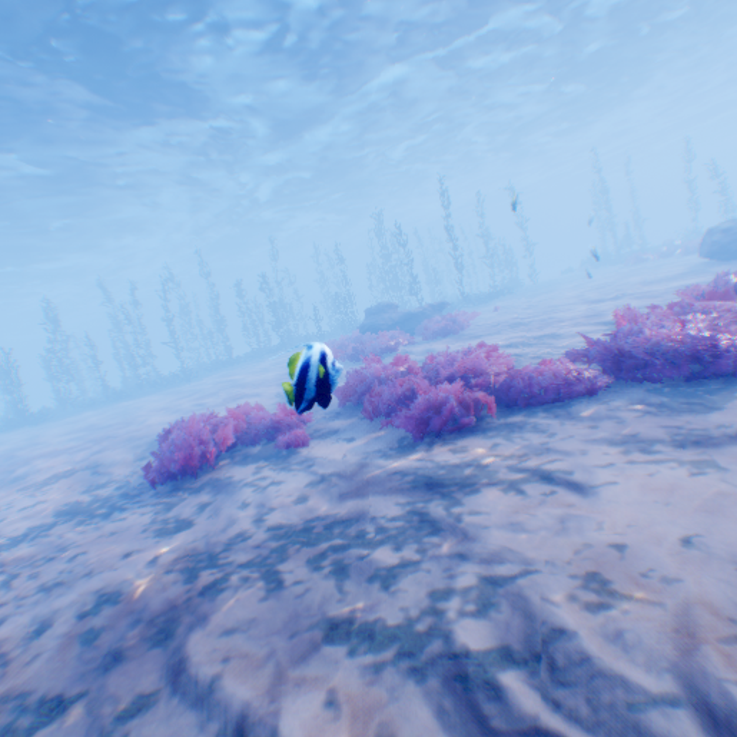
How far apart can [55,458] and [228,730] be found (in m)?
11.5

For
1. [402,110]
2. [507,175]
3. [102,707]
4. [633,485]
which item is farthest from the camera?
[507,175]

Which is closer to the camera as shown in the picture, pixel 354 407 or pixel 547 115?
pixel 354 407

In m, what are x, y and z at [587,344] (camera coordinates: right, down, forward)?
(3.25, -0.37, 6.85)

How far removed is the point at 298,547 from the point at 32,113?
23.0 m

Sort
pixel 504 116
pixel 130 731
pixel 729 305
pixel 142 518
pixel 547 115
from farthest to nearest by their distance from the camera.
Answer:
pixel 547 115 → pixel 504 116 → pixel 729 305 → pixel 142 518 → pixel 130 731

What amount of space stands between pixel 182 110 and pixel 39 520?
822 inches

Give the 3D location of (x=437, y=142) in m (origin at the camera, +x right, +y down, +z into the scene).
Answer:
(5.40, -17.87, 35.60)

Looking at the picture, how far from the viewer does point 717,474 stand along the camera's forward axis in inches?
125

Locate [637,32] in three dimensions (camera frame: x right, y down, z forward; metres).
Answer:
(15.14, -18.97, 25.35)

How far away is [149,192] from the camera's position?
99.3ft

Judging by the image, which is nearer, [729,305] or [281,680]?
[281,680]

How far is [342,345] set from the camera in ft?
58.5

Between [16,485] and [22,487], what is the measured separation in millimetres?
442

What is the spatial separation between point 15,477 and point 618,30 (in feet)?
109

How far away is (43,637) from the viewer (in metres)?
3.43

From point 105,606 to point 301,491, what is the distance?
6.30ft

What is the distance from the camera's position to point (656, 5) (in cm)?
2279

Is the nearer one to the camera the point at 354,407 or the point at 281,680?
the point at 281,680

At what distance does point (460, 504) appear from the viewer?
3.70 m

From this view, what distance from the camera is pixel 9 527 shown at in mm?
6388

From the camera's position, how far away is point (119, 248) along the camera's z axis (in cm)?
4234

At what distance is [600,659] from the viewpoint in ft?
6.71
